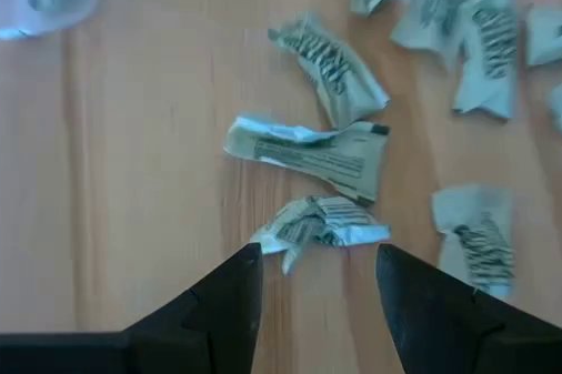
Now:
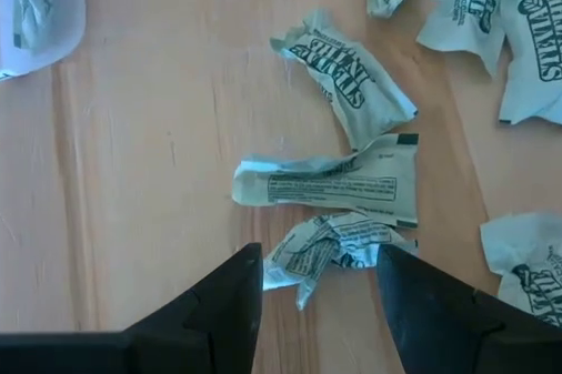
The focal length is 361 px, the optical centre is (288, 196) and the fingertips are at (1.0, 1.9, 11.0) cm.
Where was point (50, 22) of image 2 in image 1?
out of view
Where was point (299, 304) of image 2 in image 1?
[284, 267]
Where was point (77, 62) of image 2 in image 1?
[87, 29]
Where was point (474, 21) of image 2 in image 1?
[437, 26]
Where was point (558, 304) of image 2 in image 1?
[487, 256]
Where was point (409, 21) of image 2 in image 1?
[384, 21]
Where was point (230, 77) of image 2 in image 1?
[228, 56]
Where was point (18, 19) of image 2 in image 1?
out of view
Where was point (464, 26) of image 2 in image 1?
[429, 29]
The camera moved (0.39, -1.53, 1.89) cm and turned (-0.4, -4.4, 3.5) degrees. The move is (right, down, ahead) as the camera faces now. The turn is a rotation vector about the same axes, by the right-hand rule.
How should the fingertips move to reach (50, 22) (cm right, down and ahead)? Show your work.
Same point in image 1: out of view, so can't triangulate
Depth by eye ≈ 12.9 cm
Right of the camera = (x - centre x) * depth / focal length = (50 - 288) * 12.9 / 361 = -8.5 cm
Down from the camera = (y - centre y) * depth / focal length = (22 - 196) * 12.9 / 361 = -6.2 cm
Offset = (right, down, depth) - fingertips = (-8.5, -6.2, 12.9) - (1.0, 1.9, 11.0) = (-9.5, -8.1, 1.9) cm
Would closing now pinch that exact spot? no
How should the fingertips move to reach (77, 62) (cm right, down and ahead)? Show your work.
Same point in image 1: (87, 29)
Lens distortion: small
Without the rotation = (87, 29) rotated by (0.4, 4.4, -3.5) degrees = (112, 44)
Shift in x = 112 - 77 = 35 px
Pixels from centre = 112 - 288 = -176 px
Depth = (focal length * move right - pixels from centre * move ahead) / shift = (361 * 0.39 - (-176) * 1.89) / 35 = (140.79 - (-332.64)) / 35 = 473.43 / 35 = 13.5 cm
Right of the camera = (x - centre x) * depth / focal length = (77 - 288) * 13.5 / 361 = -7.9 cm
Down from the camera = (y - centre y) * depth / focal length = (62 - 196) * 13.5 / 361 = -5.0 cm
Offset = (right, down, depth) - fingertips = (-7.9, -5.0, 13.5) - (1.0, 1.9, 11.0) = (-8.9, -6.9, 2.5) cm
Would closing now pinch that exact spot? no
